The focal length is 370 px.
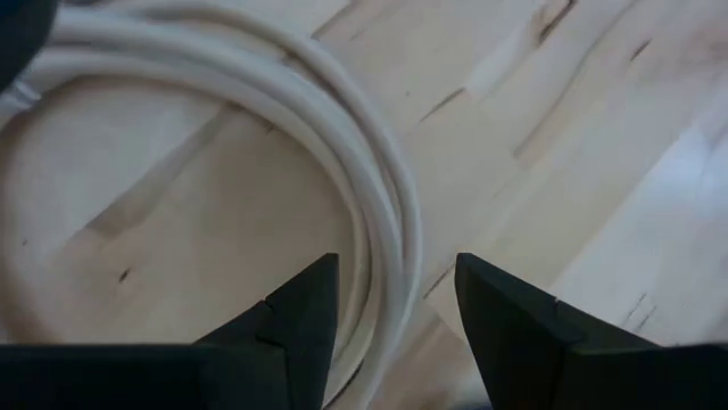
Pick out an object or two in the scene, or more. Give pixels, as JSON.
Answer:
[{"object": "coiled white cable", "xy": [375, 195]}]

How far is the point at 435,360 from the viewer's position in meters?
0.14

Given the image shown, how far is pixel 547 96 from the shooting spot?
0.14 m

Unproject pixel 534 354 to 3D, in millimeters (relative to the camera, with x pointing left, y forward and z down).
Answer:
(-30, 66, 26)

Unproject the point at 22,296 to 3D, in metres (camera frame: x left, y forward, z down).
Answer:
(0.091, 0.097, 0.023)

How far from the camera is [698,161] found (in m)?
0.17

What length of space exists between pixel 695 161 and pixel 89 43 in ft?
0.77

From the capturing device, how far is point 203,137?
0.11m

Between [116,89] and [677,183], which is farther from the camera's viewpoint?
[677,183]

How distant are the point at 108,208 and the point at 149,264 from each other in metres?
0.02

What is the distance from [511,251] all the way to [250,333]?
0.11 metres

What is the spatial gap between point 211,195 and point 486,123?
96 mm

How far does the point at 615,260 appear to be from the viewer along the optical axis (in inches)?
6.24

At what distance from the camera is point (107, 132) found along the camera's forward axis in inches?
3.88

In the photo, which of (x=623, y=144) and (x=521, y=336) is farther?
(x=623, y=144)

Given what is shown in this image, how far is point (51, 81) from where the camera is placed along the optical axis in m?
0.09

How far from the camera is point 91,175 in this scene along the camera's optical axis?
0.10 m

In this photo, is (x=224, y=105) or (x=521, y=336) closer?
(x=521, y=336)
